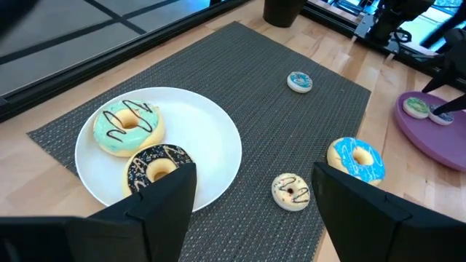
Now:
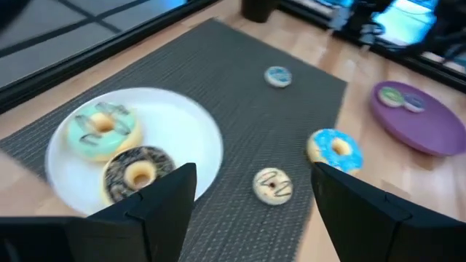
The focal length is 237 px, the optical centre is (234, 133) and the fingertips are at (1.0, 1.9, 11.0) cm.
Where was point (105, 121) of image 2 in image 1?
[130, 118]
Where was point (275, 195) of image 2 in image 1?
[293, 201]
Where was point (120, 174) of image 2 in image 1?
[142, 170]
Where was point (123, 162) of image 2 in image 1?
[145, 159]
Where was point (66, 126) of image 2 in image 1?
[93, 120]
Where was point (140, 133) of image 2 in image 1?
[162, 131]
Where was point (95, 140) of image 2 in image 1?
[119, 135]
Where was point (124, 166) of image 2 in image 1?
[145, 162]
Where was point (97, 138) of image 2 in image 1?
[122, 134]
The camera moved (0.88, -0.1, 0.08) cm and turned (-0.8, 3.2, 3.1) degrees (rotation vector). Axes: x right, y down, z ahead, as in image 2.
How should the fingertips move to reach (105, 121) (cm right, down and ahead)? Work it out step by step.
In image 1: (130, 118)
Lens distortion: small
With the camera's turn undone = (130, 118) rotated by (0.8, -3.2, -3.1) degrees = (113, 120)
Shift in x = 113 - 105 = 8 px, too small to triangulate
Depth ≈ 27.3 cm
Right of the camera ≈ -15.1 cm
Down from the camera ≈ -1.4 cm
From the fingertips = (right, down, depth) - fingertips = (-15.1, -1.4, 27.3) - (1.0, 1.9, 11.0) = (-16.1, -3.3, 16.3) cm
Would closing now pinch that exact spot? no
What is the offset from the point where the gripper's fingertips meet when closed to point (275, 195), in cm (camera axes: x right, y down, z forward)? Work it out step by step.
In image 1: (293, 201)
Lens distortion: small
With the camera's turn undone = (293, 201) rotated by (0.8, -3.2, -3.1) degrees = (282, 194)
Shift in x = 282 - 275 = 7 px, too small to triangulate
Depth ≈ 28.2 cm
Right of the camera = (x - centre x) · depth / focal length = (275 - 234) · 28.2 / 237 = 4.9 cm
Down from the camera = (y - centre y) · depth / focal length = (195 - 133) · 28.2 / 237 = 7.4 cm
From the fingertips = (right, down, depth) - fingertips = (4.9, 7.4, 28.2) - (1.0, 1.9, 11.0) = (3.9, 5.5, 17.2) cm
Would closing now pinch that exact spot? no
